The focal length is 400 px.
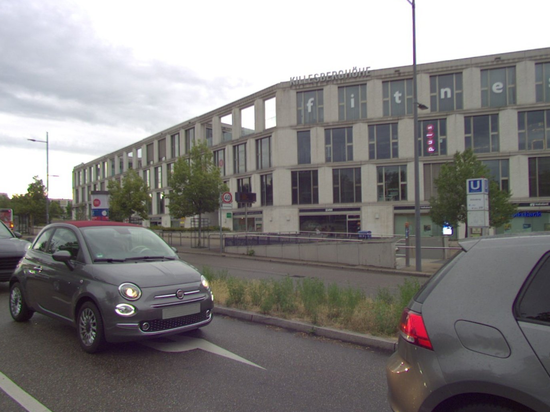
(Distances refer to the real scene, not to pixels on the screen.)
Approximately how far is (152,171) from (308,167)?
32.4 metres

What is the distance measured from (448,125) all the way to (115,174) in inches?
2347

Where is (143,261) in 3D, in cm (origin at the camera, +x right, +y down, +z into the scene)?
(-162, 67, 487)

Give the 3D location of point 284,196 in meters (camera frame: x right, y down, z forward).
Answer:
(0.95, -0.97, 40.56)

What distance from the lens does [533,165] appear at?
34.7m

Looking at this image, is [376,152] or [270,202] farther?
[270,202]

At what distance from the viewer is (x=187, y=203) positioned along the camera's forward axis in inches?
954

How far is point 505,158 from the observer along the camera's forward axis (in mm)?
35249

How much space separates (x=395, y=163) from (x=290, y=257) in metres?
23.0

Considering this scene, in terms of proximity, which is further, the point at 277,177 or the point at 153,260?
the point at 277,177

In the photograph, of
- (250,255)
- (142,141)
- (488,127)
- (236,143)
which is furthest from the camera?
(142,141)

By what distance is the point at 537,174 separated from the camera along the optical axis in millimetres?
34679

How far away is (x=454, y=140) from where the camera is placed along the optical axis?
36345 mm

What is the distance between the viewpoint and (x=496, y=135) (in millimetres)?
38841

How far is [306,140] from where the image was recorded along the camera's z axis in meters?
43.7

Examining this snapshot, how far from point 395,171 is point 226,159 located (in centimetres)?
1964

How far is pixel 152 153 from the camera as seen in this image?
63.5m

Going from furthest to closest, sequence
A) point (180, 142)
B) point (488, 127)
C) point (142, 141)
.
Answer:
1. point (142, 141)
2. point (180, 142)
3. point (488, 127)

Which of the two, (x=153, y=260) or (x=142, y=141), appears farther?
(x=142, y=141)

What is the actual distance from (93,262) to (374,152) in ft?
119

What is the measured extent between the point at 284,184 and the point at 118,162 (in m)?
45.9

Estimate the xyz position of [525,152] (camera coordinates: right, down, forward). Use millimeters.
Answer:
(21448, -4412, 34696)

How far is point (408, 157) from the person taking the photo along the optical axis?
37372mm
